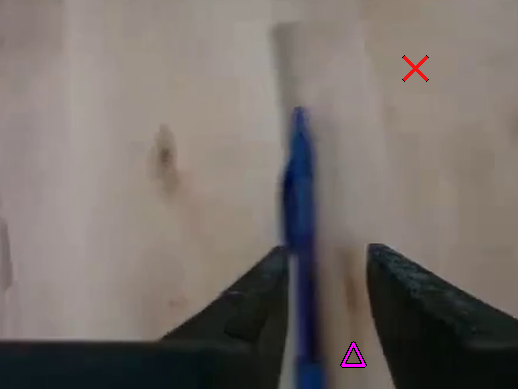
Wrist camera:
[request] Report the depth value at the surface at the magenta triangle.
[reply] 14.6 cm
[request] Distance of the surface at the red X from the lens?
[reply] 16.3 cm
